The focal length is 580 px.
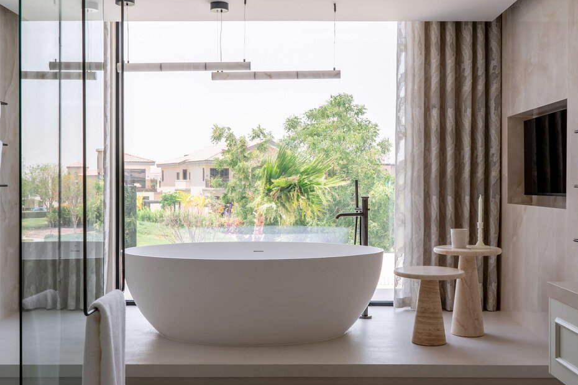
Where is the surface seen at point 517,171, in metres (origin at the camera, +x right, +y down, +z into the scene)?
(1.80, -0.17, 4.53)

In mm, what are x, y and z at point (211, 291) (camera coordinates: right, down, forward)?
(-472, 600, 3465)

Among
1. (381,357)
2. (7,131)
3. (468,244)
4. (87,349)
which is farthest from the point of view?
(468,244)

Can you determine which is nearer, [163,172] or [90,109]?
[90,109]

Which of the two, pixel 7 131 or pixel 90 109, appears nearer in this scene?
pixel 90 109

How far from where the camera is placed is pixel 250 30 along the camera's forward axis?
5.03 metres

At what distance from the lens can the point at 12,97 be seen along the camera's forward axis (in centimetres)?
413

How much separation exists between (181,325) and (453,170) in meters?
2.51

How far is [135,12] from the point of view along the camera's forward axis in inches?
174

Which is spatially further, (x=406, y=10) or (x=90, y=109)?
(x=406, y=10)

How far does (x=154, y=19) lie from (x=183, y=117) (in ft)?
2.83

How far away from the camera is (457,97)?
4.75 meters

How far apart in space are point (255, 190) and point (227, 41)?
1.31 meters

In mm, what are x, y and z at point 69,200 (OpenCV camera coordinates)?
(-862, 34, 2265)

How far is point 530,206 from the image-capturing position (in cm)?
415

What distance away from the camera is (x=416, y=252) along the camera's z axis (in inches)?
184

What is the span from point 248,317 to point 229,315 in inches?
4.7

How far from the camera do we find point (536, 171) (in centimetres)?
428

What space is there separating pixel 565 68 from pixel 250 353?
2.62m

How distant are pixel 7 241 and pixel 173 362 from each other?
1.51m

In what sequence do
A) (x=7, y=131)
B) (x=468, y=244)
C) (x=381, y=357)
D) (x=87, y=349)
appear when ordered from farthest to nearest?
1. (x=468, y=244)
2. (x=7, y=131)
3. (x=381, y=357)
4. (x=87, y=349)

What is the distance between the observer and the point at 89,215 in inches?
97.4

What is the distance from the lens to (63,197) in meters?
2.22
